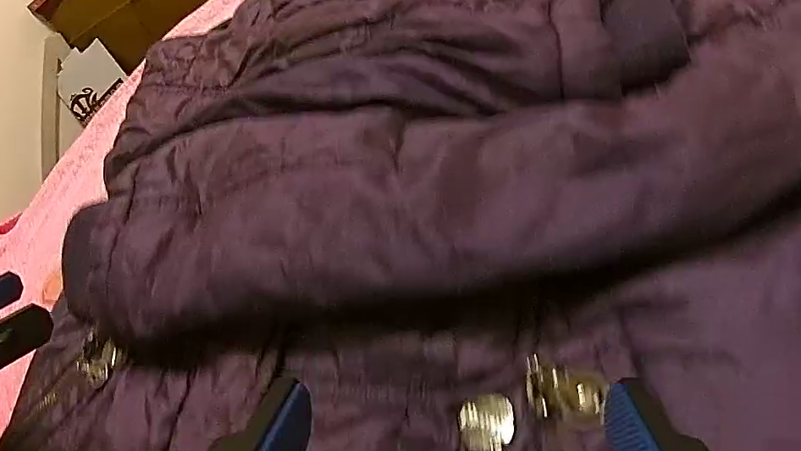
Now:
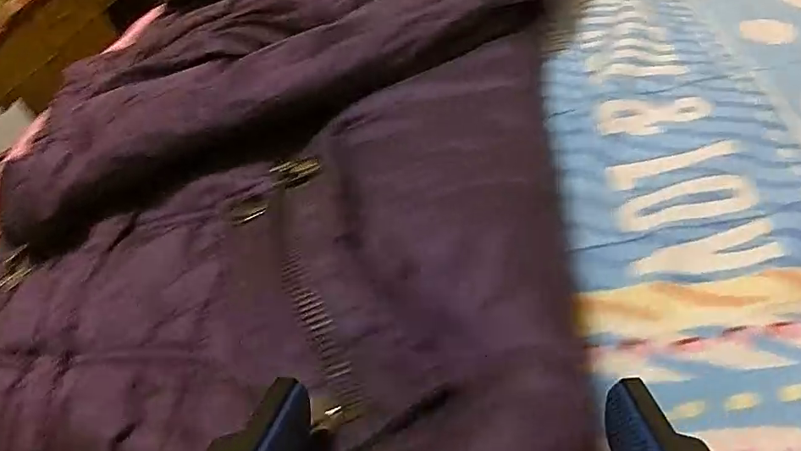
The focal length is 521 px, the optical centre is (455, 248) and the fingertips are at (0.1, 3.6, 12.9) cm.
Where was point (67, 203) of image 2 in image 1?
[175, 327]
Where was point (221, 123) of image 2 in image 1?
[439, 282]
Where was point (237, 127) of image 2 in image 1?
[464, 291]
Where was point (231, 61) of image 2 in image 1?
[410, 119]
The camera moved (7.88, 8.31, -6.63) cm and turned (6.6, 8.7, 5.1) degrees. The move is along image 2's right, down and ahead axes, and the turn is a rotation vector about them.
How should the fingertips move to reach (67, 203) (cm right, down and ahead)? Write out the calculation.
Same point in image 1: (175, 327)
Lens distortion: too large to triangulate
Depth by eye ≈ 22.3 cm
Right of the camera ≈ -20.9 cm
Down from the camera ≈ -2.5 cm
Offset = (right, down, depth) - fingertips = (-20.9, -2.5, 22.3) - (0.1, 3.6, 12.9) = (-21.0, -6.1, 9.4) cm
Between the fingers? no
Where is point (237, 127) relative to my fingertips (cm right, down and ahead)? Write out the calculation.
Same point in image 1: (464, 291)
Lens distortion: large, but it mostly cancels out here
Without the rotation = (464, 291) rotated by (-6.6, -8.7, -5.1) degrees = (391, 356)
Parallax in y = 356 - 127 = 229 px
Pixels from centre = 356 - 248 = 108 px
Depth = (focal length · move down - pixels from centre · move ahead) / parallax = (521 · 8.31 - 108 · (-6.63)) / 229 = (4329.51 - (-716.04)) / 229 = 5045.55 / 229 = 22.0 cm
Right of the camera ≈ -10.0 cm
Down from the camera ≈ -5.6 cm
Offset = (right, down, depth) - fingertips = (-10.0, -5.6, 22.0) - (0.1, 3.6, 12.9) = (-10.1, -9.2, 9.1) cm
Between the fingers? no
